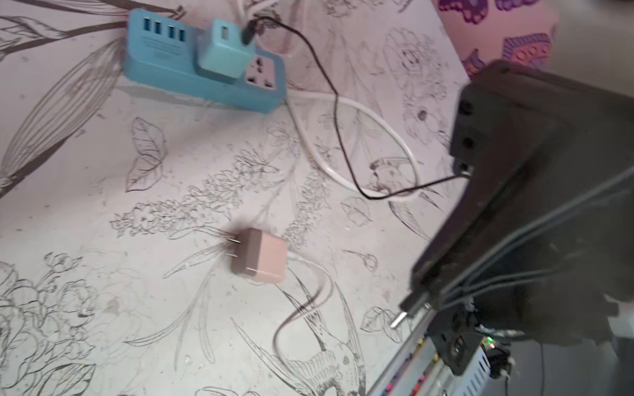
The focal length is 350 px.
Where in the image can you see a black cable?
[337, 107]

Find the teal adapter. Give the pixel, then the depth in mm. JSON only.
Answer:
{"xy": [223, 49], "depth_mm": 287}

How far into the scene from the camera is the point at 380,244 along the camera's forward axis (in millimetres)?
453

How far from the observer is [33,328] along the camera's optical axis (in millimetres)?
219

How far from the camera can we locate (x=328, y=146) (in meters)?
0.437

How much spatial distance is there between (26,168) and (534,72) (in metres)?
0.322

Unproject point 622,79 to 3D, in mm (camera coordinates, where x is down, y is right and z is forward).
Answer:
(-41, 112, 159)

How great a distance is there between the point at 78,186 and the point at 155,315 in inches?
4.59

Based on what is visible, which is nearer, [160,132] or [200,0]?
[160,132]

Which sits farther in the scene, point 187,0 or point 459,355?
point 459,355

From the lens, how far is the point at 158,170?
0.301 metres

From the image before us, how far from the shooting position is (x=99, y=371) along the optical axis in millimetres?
238

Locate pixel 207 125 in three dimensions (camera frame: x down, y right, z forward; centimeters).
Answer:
(-6.7, -11.1, 34.3)

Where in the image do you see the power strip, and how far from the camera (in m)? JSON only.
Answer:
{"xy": [159, 56], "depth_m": 0.296}

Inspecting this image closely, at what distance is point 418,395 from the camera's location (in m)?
0.432

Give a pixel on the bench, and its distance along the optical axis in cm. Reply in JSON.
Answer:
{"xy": [40, 181], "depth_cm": 24.2}

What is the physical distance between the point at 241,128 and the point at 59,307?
0.226 meters

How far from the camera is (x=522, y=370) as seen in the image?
0.566 m

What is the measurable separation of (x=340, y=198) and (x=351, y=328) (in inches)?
5.44

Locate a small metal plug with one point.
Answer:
(399,318)

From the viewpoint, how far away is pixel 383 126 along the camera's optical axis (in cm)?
50.5

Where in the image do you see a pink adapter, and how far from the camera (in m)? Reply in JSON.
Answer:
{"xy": [258, 262], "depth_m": 0.312}

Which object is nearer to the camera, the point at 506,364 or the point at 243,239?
the point at 243,239
